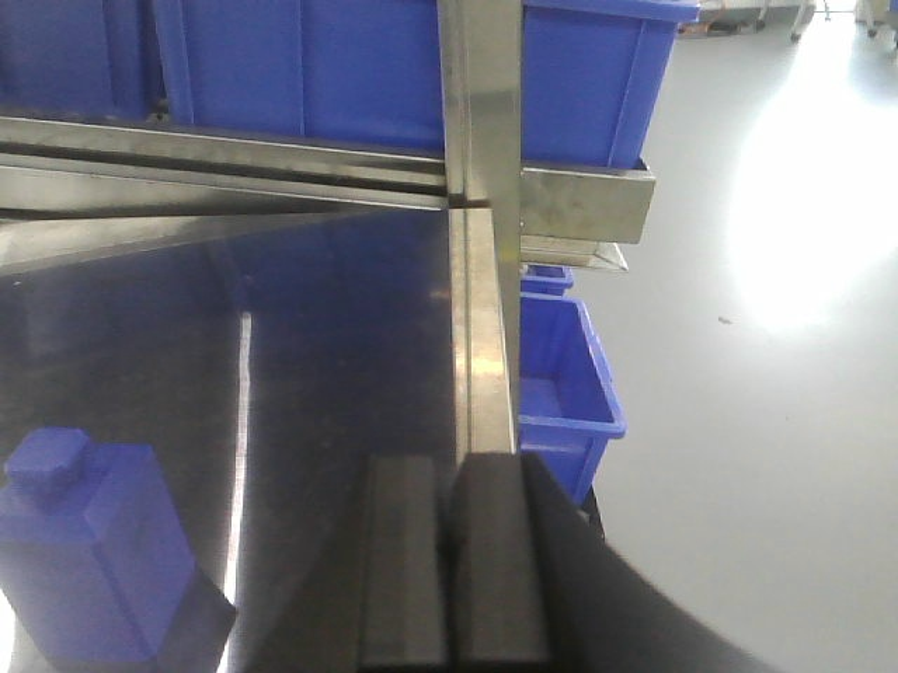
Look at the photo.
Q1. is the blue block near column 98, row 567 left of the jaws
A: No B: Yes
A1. B: Yes

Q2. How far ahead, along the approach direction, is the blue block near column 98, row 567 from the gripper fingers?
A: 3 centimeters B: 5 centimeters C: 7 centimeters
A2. C: 7 centimeters

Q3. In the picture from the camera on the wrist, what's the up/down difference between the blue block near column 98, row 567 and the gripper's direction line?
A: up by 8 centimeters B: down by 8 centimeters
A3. B: down by 8 centimeters

